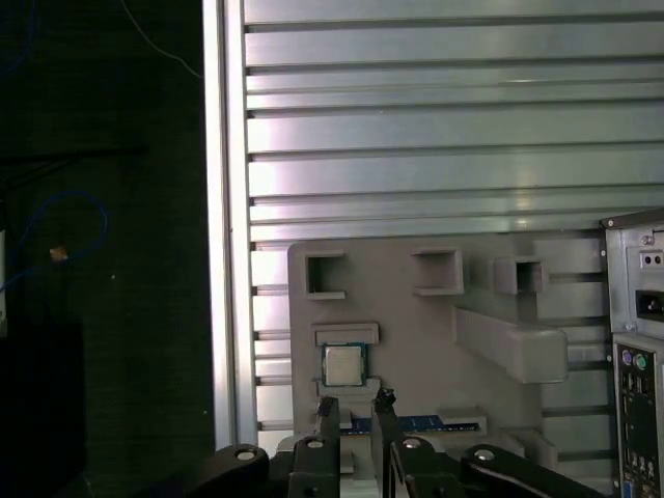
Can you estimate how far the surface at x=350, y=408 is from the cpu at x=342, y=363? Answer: approx. 4.4cm
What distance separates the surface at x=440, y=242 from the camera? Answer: approx. 36.7cm
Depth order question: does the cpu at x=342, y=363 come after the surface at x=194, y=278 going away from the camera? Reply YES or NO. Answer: NO
